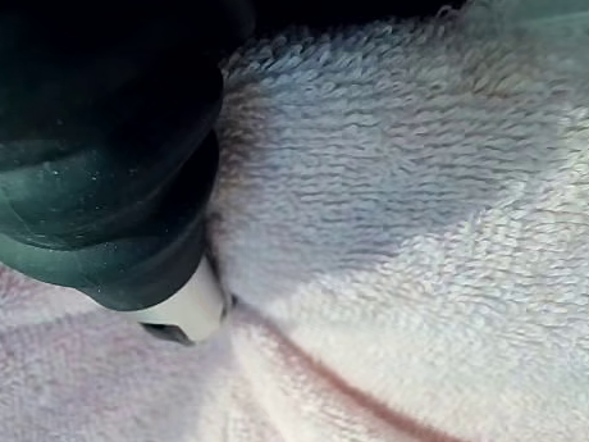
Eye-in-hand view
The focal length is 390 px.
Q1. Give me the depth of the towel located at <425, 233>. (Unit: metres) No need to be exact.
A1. The towel located at <425, 233> sits about 0.07 m away.

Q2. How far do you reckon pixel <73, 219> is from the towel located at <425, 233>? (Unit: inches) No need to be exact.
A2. They're about 2 in apart.

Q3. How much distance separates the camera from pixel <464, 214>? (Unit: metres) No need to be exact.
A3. Somewhere near 0.07 m.

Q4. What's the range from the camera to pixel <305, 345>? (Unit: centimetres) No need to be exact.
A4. Approximately 10 cm.

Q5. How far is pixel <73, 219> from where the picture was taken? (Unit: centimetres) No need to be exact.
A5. That's 5 cm.

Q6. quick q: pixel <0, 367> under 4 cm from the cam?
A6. No

